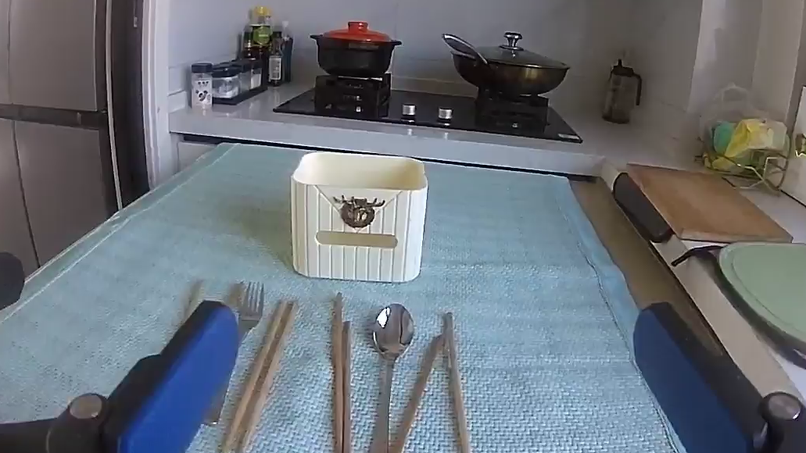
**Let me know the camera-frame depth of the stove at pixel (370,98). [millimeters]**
1243 mm

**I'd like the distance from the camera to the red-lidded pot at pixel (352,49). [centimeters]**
119.8 cm

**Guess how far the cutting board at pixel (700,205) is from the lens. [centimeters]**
69.7 cm

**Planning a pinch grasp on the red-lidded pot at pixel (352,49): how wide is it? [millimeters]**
200 mm

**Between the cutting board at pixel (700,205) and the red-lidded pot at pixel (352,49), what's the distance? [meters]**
0.889 m

